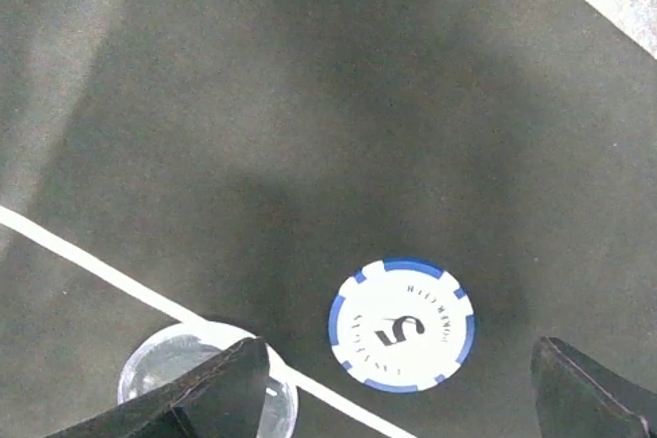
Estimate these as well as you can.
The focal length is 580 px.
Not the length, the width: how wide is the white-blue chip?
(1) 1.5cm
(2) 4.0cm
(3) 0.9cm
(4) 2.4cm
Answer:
(2)
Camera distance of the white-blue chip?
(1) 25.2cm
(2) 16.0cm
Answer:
(2)
